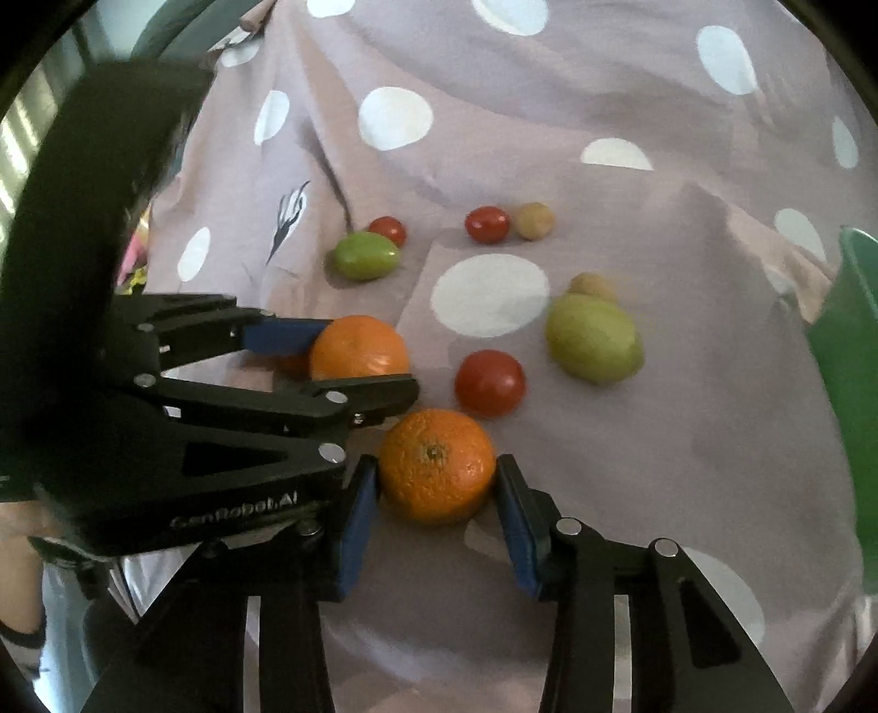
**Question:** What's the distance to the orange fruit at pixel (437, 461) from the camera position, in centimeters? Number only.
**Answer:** 10.1

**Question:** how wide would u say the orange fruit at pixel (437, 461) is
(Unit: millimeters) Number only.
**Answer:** 38

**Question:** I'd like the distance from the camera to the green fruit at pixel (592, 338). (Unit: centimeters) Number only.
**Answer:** 12.2

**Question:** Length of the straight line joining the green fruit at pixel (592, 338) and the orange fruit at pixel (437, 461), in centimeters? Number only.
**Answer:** 7.6

